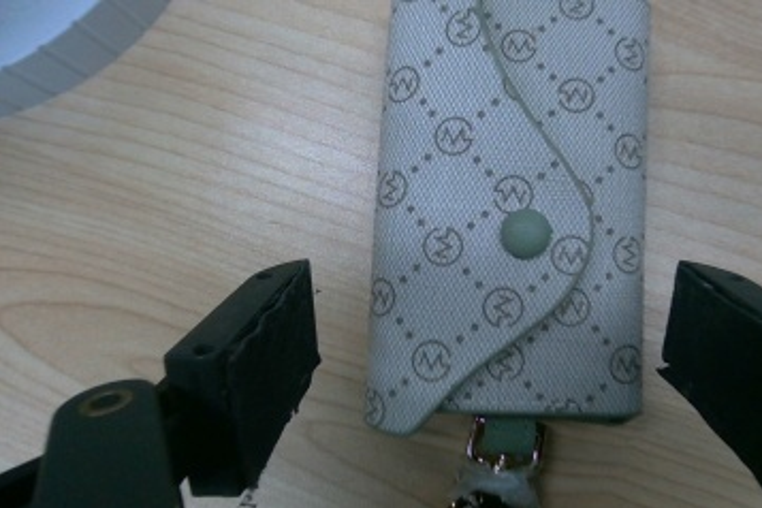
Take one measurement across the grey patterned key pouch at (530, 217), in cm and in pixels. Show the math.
True size ~ 6.0 cm
Endpoints: (376, 214), (643, 220)
Apparent size = sqrt((643 - 376)**2 + (220 - 214)**2) = 267 px
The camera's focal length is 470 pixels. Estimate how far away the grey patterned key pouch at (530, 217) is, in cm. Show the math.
Distance from the camera = focal length * true size / apparent size = 470 * 6.0 / 267 = 10.6 cm
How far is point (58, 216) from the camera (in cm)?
12.5
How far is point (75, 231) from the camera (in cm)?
12.5
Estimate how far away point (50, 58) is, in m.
0.12
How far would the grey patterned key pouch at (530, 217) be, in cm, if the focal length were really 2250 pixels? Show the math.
Distance from the camera = focal length * true size / apparent size = 2250 * 6.0 / 267 = 50.6 cm
